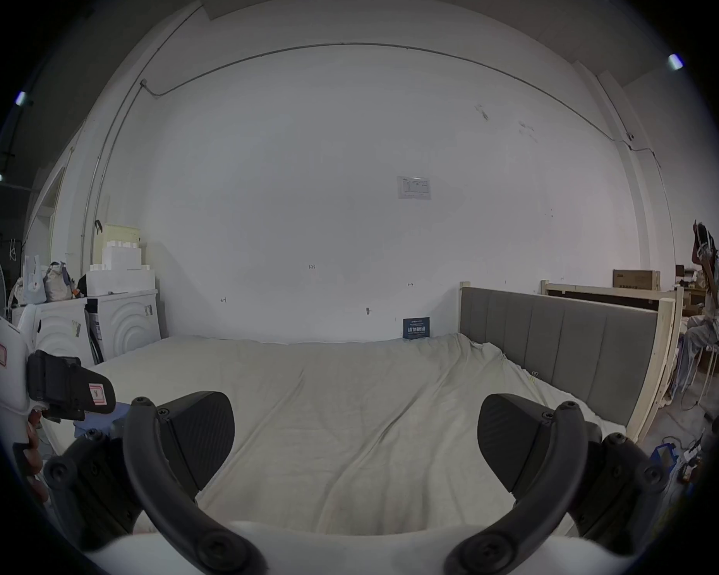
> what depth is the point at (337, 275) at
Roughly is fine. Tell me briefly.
It's roughly 1.3 m from the lens.
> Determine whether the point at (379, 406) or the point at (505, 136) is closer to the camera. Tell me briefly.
The closer one is the point at (379, 406).
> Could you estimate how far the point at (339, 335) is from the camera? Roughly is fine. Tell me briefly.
The point at (339, 335) sits about 1.3 m away.
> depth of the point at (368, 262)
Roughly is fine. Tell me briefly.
The point at (368, 262) sits about 1.3 m away.
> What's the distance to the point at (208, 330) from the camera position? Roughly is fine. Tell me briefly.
Somewhere near 1.3 m.
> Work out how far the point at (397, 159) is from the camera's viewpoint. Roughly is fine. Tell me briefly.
1.3 m or so.
